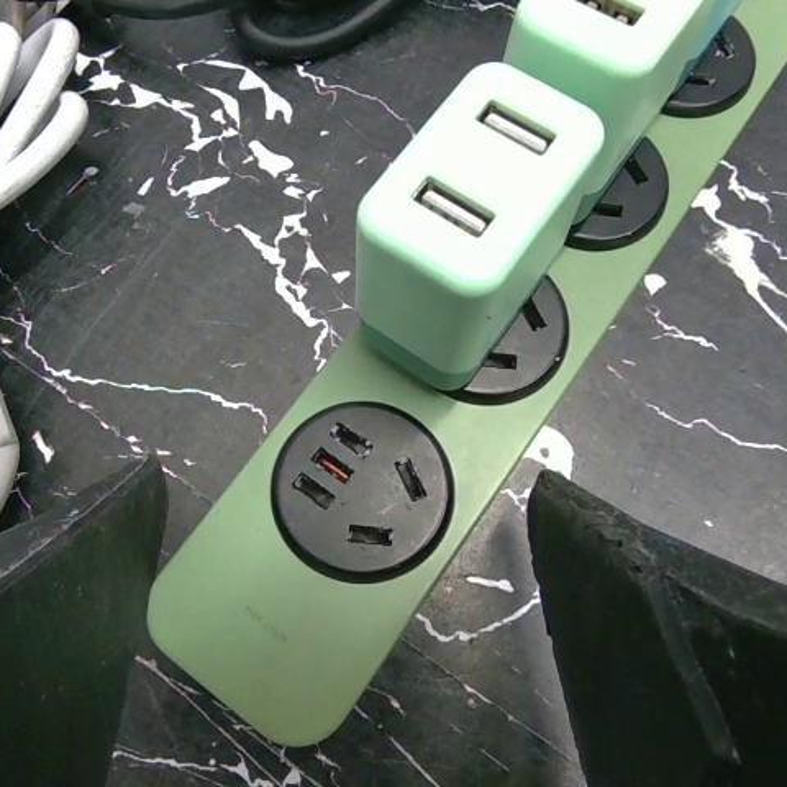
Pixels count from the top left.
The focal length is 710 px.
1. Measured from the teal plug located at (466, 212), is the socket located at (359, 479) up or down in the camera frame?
down
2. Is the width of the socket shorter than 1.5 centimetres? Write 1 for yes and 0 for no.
0
